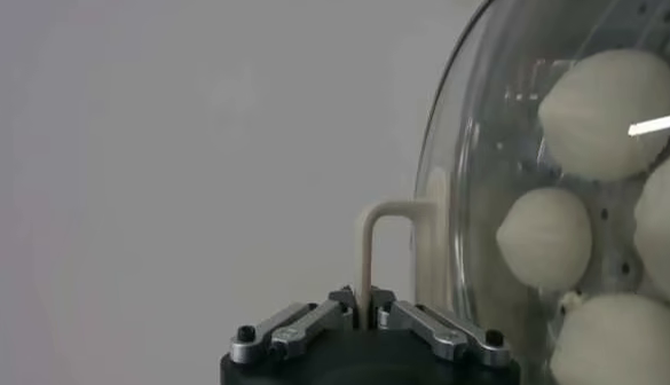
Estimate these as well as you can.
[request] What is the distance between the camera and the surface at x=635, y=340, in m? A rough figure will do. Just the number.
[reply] 0.17
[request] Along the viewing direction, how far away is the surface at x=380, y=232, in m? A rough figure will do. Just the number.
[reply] 0.52
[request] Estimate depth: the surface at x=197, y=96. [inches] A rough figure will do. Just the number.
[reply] 21
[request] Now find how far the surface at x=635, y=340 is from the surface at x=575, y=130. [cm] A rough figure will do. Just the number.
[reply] 11
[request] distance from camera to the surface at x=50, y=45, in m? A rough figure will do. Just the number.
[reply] 0.54
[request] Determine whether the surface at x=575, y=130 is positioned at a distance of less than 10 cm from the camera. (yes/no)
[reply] no
